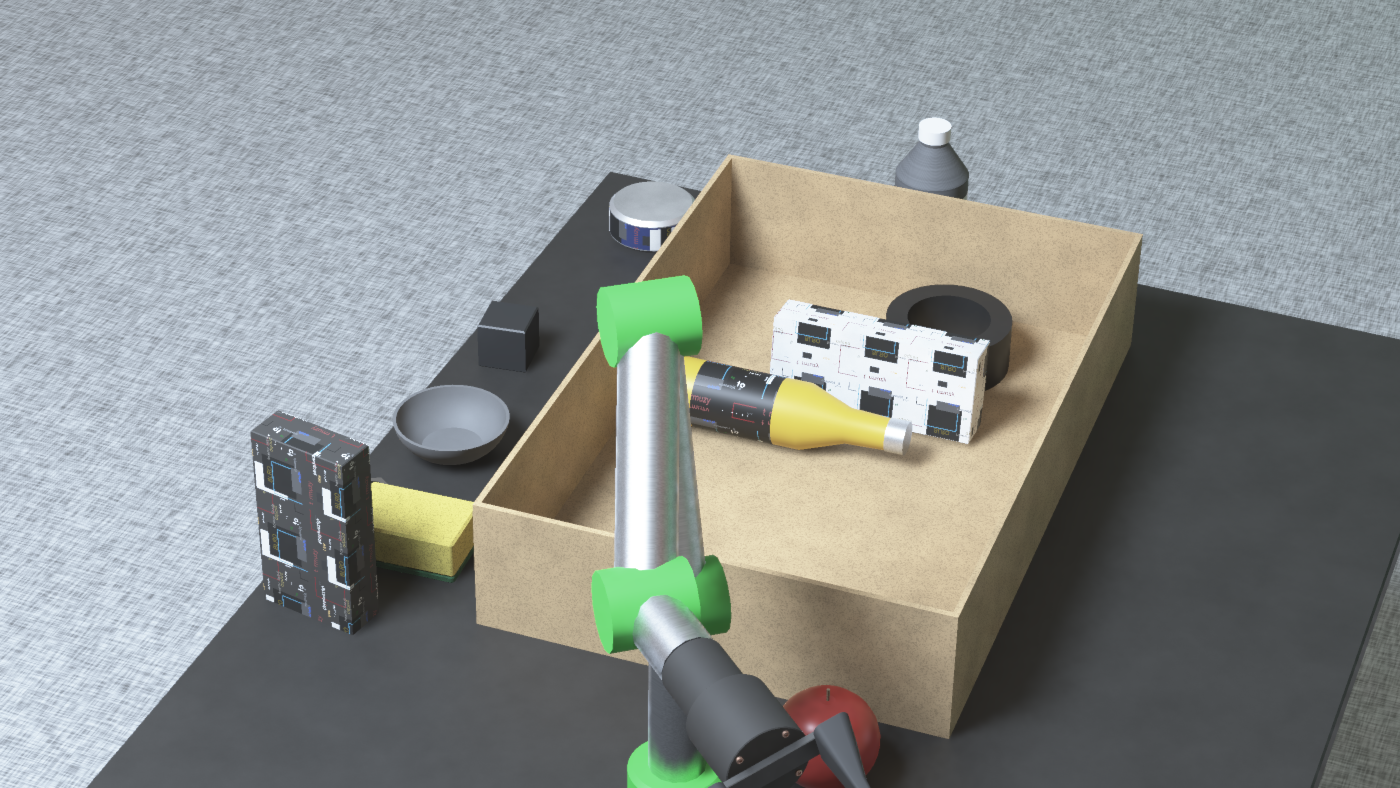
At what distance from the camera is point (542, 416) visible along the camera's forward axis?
8.285 ft

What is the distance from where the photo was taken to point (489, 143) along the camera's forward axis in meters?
4.371

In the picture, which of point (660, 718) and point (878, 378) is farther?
point (878, 378)

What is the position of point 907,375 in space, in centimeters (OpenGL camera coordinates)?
(18.2, 1.6, -268.7)

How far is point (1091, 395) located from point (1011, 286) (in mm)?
198

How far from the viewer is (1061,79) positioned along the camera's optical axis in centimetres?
455.1

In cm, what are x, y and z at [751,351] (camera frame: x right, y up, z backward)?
(4.8, 3.9, -282.2)

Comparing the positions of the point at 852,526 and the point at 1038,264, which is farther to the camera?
the point at 1038,264

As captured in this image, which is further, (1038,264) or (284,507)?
(1038,264)

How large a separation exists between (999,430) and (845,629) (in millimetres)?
424

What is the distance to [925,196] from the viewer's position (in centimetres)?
283.1

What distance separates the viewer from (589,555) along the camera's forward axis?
240.7 centimetres

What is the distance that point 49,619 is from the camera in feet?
11.348

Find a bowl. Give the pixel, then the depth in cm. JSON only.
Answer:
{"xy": [451, 423], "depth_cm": 271.5}

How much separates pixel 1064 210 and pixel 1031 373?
1471mm

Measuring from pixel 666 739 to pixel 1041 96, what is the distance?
2.412 meters

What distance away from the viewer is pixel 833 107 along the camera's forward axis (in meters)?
4.471

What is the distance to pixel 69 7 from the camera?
470.5cm

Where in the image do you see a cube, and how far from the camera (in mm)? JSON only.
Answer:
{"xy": [508, 336], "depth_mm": 2775}
